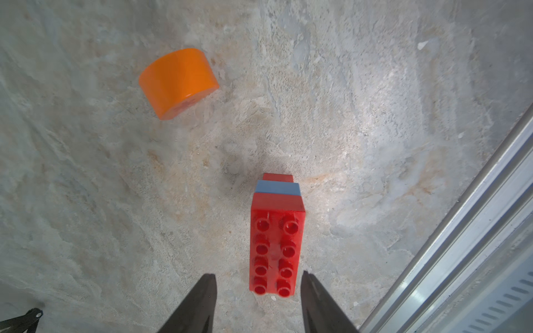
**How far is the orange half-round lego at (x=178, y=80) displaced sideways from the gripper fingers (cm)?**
6.2cm left, roughly.

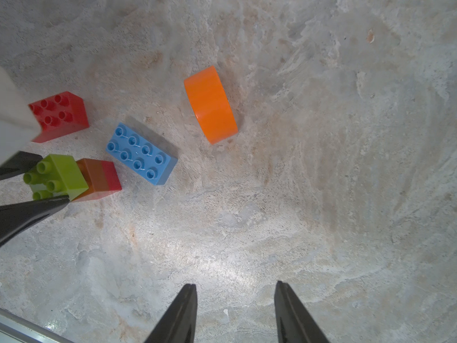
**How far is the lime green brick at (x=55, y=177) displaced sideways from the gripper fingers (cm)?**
15.8cm left, roughly.

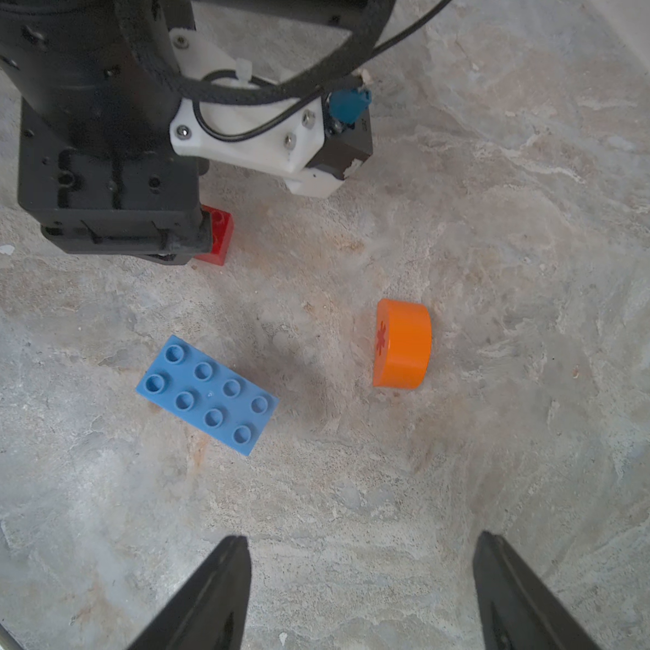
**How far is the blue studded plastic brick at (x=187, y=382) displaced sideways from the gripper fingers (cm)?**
9.0cm left, roughly.

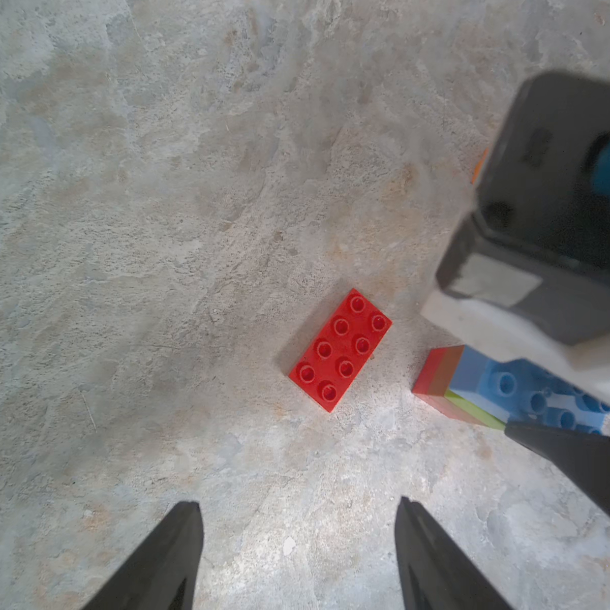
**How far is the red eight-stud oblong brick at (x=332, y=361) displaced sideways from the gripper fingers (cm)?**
1.8cm right, roughly.

